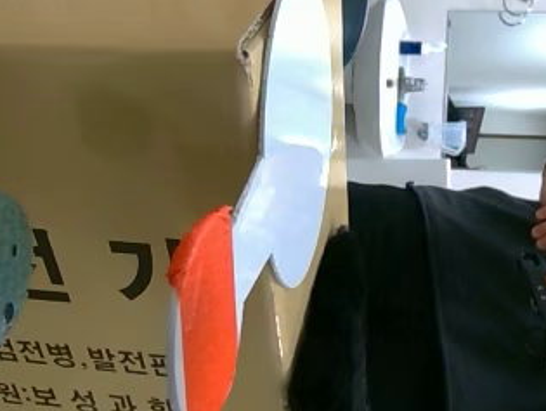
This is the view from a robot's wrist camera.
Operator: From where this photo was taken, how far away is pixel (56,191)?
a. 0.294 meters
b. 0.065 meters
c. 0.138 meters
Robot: c
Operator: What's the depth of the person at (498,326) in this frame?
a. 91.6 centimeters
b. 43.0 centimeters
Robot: a
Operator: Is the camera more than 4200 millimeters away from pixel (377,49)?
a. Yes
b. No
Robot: b
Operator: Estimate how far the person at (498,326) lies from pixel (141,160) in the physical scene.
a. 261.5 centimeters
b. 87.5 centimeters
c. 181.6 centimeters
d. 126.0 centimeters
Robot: b
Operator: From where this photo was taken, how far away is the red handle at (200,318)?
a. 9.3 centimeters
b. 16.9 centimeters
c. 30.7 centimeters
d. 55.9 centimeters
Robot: a
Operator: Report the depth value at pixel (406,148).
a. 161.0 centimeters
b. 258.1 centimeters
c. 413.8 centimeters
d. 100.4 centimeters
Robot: b
